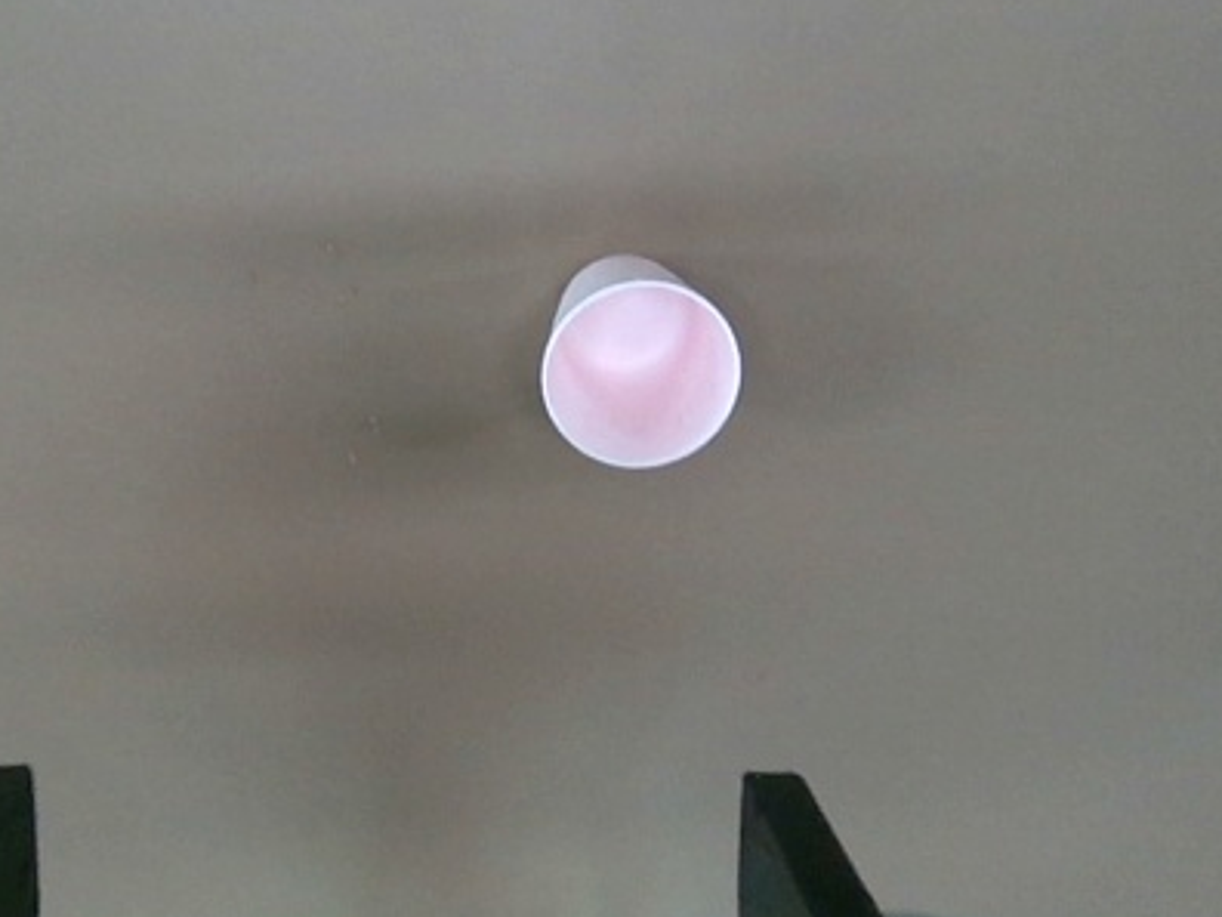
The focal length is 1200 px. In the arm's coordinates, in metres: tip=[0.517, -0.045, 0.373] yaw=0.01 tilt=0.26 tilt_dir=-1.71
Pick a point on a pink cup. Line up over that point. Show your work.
Pink cup: at (643, 368)
Going straight down, the gripper lands at: (478, 190)
Gap right in the picture ≈ 0.072 m
Gap up in the picture ≈ -0.077 m
Picture right, in the arm's axes = (cos(yaw), sin(yaw)) = (cos(0.01), sin(0.01)) = (1.000, 0.010)
Picture up, in the arm's axes = (-sin(yaw), cos(yaw)) = (-0.010, 1.000)
Move = gap right × picture right + gap up × picture up = 0.072 × (1.000, 0.010) + (-0.077) × (-0.010, 1.000) = (0.073, -0.076) m
Goal = tip + move = (0.517, -0.045) + (0.073, -0.076) = (0.590, -0.121) m
Length of the move = √(0.073² + (-0.076)²) = 0.105 m
Lined up already (within 0.02 m)? 0.105 ≥ 0.02, so no
